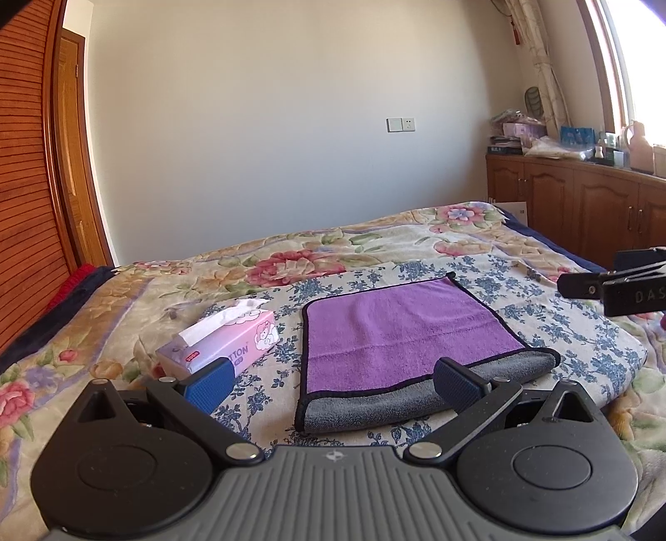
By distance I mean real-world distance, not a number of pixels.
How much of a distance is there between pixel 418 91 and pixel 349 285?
5.150 ft

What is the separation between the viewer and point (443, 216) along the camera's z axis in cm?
103.8

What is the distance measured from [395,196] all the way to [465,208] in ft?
2.518

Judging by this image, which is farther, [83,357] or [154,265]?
[154,265]

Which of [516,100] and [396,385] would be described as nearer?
[396,385]

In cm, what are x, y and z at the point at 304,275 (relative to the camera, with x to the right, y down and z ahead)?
(-7.7, -3.2, 75.5)

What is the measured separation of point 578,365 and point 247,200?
5.638 feet

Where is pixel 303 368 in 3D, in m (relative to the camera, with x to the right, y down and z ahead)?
(-0.041, 0.100, 0.378)

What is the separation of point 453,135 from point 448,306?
1.648 meters

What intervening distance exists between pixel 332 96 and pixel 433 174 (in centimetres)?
77.3

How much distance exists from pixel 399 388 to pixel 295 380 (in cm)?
12.7

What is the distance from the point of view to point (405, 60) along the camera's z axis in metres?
1.461

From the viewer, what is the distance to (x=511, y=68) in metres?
1.488

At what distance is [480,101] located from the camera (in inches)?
62.69

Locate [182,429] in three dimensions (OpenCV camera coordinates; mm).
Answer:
(-40, 37, 68)

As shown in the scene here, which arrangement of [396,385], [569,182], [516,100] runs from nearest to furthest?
[396,385] < [569,182] < [516,100]

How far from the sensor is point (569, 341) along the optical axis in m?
0.336

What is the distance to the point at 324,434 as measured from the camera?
279 millimetres

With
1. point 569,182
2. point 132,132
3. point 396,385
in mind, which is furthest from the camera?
point 132,132

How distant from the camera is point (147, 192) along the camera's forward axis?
1554mm

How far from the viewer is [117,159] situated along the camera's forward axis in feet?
4.692

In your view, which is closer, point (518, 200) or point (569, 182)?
point (569, 182)

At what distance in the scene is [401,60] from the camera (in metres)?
1.459
